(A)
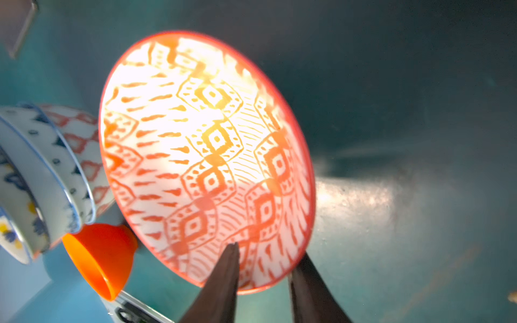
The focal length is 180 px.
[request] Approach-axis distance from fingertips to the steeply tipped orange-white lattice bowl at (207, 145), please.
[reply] Approximately 42 millimetres.
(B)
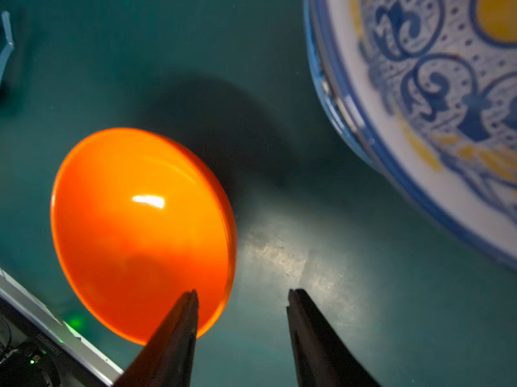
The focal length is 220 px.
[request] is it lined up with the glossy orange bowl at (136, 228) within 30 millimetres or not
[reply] No.
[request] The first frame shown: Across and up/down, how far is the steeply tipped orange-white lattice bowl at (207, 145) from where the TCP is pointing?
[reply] Left 37 millimetres, then up 42 millimetres.
